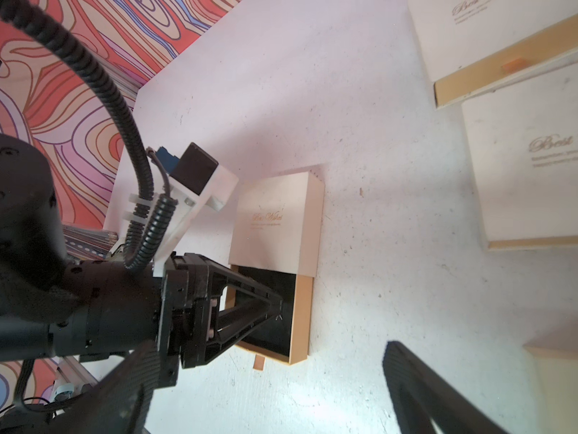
### Give the along-axis distance from the fingertip plane to the cream drawer-style cardboard jewelry box at [274, 222].
A) 6 inches
B) 4 inches
C) 10 inches
A)

### am I lined up on the cream drawer-style cardboard jewelry box at [274, 222] to within 0.54 inches
A) Yes
B) No
B)

